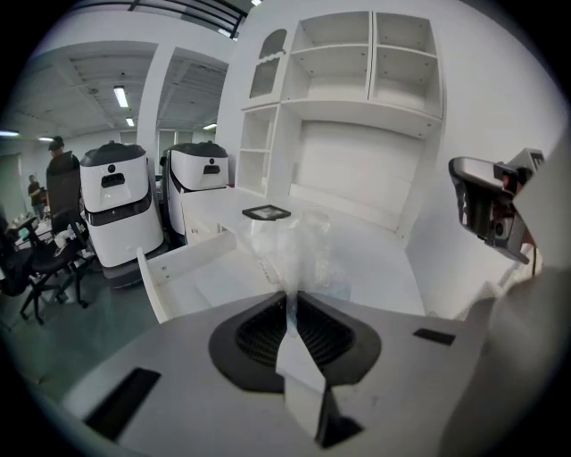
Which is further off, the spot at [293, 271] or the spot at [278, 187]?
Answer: the spot at [278, 187]
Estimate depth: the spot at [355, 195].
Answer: approximately 70.1 centimeters
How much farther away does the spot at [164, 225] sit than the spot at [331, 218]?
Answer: approximately 65.6 centimeters
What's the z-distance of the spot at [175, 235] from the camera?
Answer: approximately 112.9 centimeters
